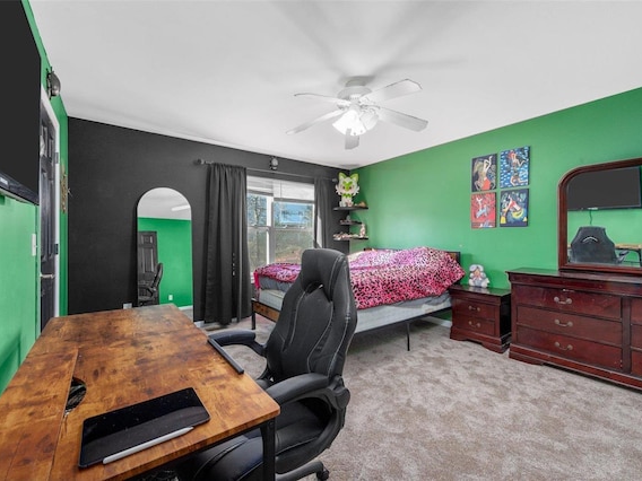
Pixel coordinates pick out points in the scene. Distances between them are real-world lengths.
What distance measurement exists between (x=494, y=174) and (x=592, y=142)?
87 centimetres

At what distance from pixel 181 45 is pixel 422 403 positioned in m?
3.00

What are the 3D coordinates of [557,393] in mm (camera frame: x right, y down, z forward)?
(1794, 1168, 2382)

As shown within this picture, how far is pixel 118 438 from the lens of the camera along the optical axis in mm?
649

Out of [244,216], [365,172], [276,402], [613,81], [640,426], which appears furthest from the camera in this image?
[365,172]

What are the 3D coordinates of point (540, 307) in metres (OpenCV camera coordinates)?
(2.01, 0.62, 2.87)

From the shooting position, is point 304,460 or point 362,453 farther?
point 362,453

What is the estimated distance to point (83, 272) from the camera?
3.15 meters

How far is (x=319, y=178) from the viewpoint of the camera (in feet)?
16.9

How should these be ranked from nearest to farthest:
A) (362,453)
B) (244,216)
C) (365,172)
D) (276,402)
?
(276,402) → (362,453) → (244,216) → (365,172)

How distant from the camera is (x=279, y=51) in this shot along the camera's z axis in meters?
2.05

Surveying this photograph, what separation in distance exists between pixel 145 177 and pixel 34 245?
203 cm

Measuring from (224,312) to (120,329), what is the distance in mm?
2560

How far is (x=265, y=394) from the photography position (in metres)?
0.87

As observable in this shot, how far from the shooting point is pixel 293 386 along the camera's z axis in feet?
3.45

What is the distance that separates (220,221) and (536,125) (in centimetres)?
385

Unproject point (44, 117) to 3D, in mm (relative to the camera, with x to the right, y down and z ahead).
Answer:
(-1910, -845, 1962)

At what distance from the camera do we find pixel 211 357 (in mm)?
1116

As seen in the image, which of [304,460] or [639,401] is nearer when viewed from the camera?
[304,460]

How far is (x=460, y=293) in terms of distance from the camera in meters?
3.54

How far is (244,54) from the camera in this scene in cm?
207

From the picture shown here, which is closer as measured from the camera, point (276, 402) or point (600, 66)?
point (276, 402)

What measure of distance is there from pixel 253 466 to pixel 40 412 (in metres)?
0.60
